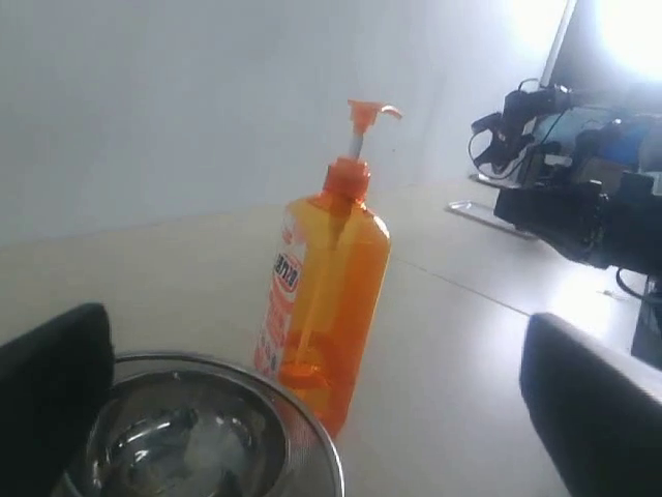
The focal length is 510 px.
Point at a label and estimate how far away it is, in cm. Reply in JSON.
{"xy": [288, 264], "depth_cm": 36.7}
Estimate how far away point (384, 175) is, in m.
1.358
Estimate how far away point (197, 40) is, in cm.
76.9
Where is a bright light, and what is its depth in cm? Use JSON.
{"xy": [628, 23], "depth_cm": 196.9}
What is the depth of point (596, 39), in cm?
207.4
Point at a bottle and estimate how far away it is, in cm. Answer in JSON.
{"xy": [329, 266], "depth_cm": 35.2}
